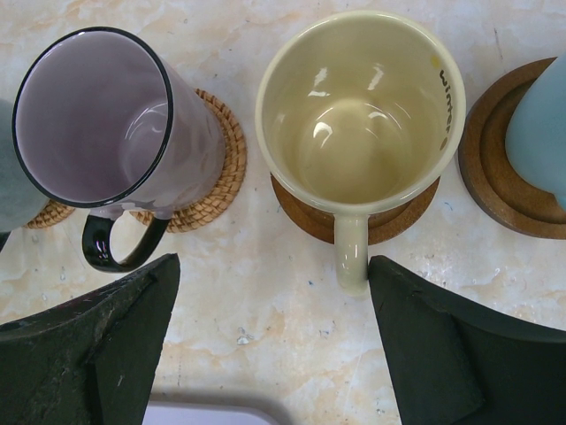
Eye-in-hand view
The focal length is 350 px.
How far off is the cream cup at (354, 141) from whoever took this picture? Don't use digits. twenty-two centimetres
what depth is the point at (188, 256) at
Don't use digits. twenty-five centimetres
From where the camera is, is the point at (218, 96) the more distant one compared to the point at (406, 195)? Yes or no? yes
